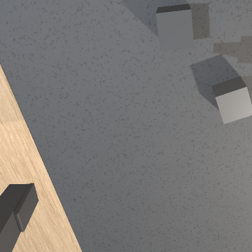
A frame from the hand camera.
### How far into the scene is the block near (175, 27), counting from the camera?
About 24.8 centimetres.

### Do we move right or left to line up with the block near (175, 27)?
Right, as far as I can tell.

